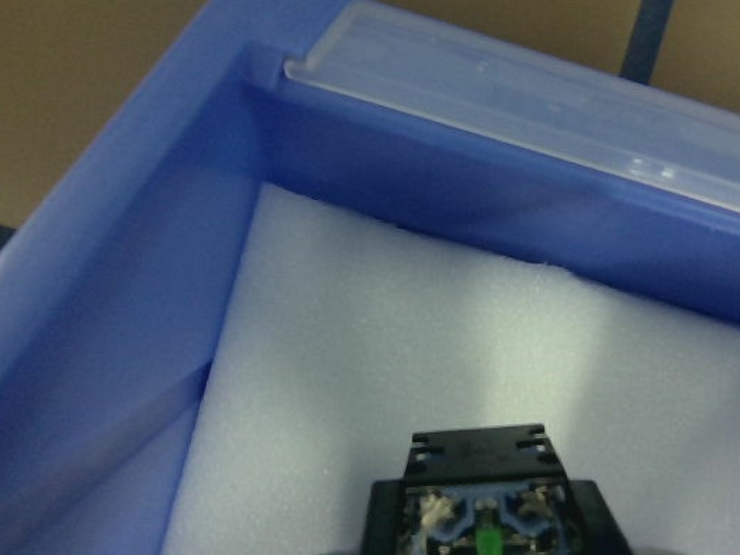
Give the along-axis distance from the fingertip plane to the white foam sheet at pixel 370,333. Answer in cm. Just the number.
3.2
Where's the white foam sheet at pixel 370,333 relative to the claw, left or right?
left
